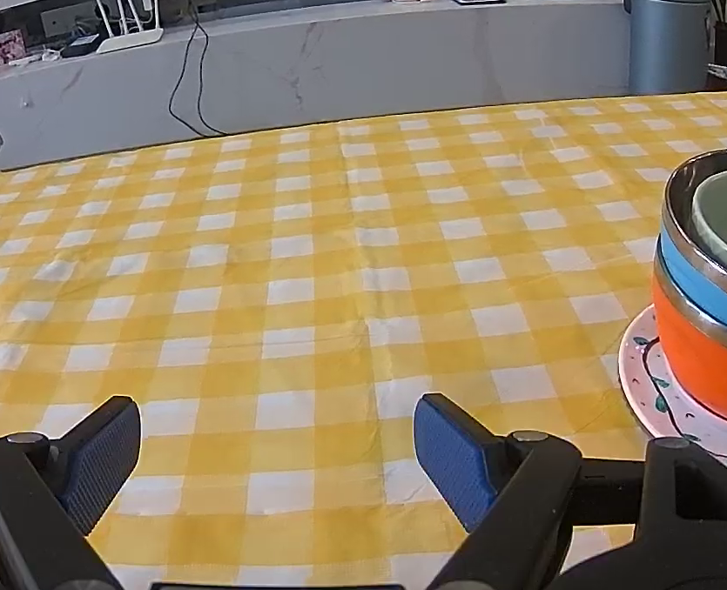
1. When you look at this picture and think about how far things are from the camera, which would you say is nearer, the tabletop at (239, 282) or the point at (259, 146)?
The tabletop at (239, 282)
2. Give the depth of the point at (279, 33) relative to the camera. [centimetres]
Around 172.4 centimetres
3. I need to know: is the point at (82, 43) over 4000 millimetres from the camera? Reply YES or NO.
NO
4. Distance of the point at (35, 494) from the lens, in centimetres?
Around 7.5 centimetres
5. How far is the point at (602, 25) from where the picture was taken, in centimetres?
Around 176.1 centimetres
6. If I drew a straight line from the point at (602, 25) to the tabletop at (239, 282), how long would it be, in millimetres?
Around 1742 millimetres
